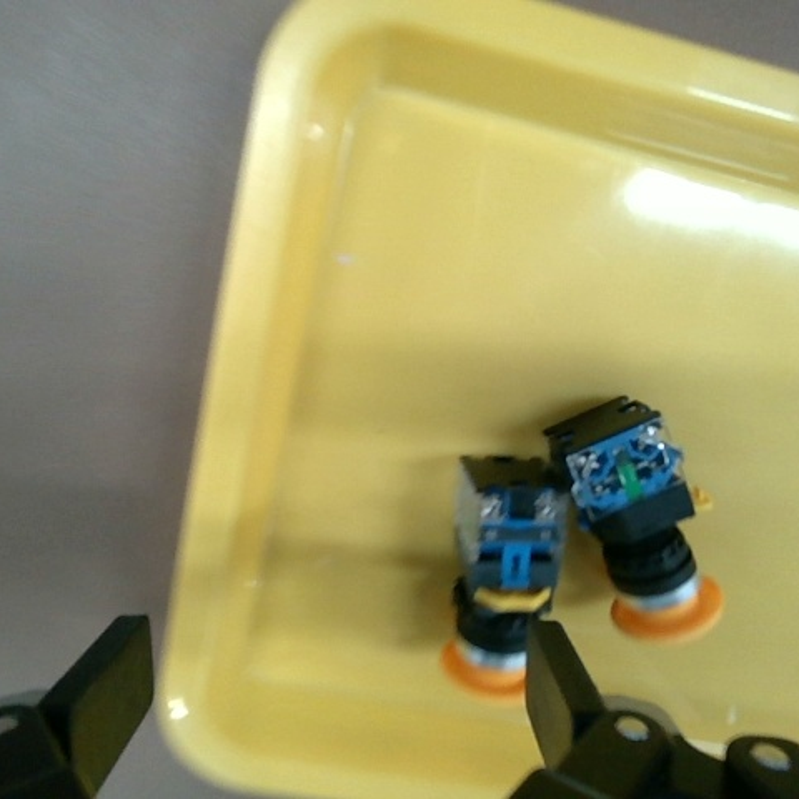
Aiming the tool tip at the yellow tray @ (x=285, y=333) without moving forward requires 0.022 metres to the left and 0.076 metres up.
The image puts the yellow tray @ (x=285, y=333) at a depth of 0.208 metres.
